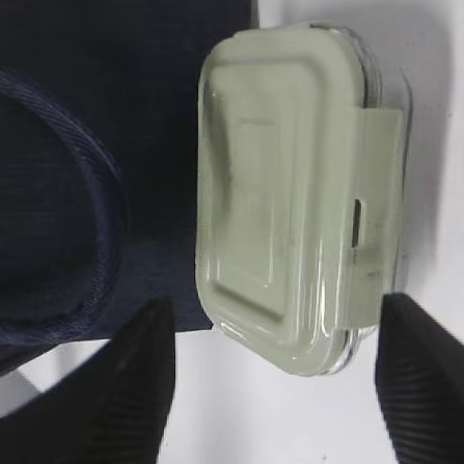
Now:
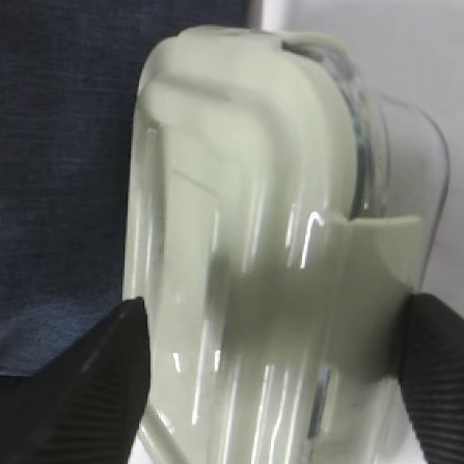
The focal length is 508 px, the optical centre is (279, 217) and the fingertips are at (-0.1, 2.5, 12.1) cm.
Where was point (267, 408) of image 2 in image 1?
[325, 230]
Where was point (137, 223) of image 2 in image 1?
[207, 167]
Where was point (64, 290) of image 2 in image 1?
[149, 232]
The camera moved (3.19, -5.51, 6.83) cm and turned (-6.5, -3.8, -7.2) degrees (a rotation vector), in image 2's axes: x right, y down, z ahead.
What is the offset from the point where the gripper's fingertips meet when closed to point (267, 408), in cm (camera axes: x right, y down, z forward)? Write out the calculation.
Same point in image 1: (325, 230)
Lens distortion: small
With the camera's turn undone = (325, 230) rotated by (6.5, 3.8, 7.2) degrees = (361, 180)
Shift in y = 180 − 408 = -228 px
Pixels from centre = 180 − 217 = -37 px
Depth = (focal length × move down − pixels from centre × move ahead) / shift = (508 × (-5.51) − (-37) × 6.83) / (-228) = (-2799.08 − (-252.71)) / (-228) = -2546.37 / (-228) = 11.2 cm
Right of the camera = (x − centre x) × depth / focal length = (267 − 279) × 11.2 / 508 = -0.3 cm
Down from the camera = (y − centre y) × depth / focal length = (408 − 217) × 11.2 / 508 = 4.2 cm
From the fingertips = (right, down, depth) − fingertips = (-0.3, 4.2, 11.2) − (-0.1, 2.5, 12.1) = (-0.2, 1.7, -0.9) cm
If I closed now, would that point be between the fingertips? maybe
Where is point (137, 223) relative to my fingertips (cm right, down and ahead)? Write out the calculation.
Same point in image 1: (207, 167)
Lens distortion: small
With the camera's turn undone = (207, 167) rotated by (6.5, 3.8, 7.2) degrees = (251, 102)
Shift in y = 102 − 223 = -121 px
Pixels from centre = 102 − 217 = -115 px
Depth = (focal length × move down − pixels from centre × move ahead) / shift = (508 × (-5.51) − (-115) × 6.83) / (-121) = (-2799.08 − (-785.45)) / (-121) = -2013.63 / (-121) = 16.6 cm
Right of the camera = (x − centre x) × depth / focal length = (137 − 279) × 16.6 / 508 = -4.6 cm
Down from the camera = (y − centre y) × depth / focal length = (223 − 217) × 16.6 / 508 = 0.2 cm
From the fingertips = (right, down, depth) − fingertips = (-4.6, 0.2, 16.6) − (-0.1, 2.5, 12.1) = (-4.5, -2.3, 4.5) cm
If I closed now, would that point be between the fingertips? no
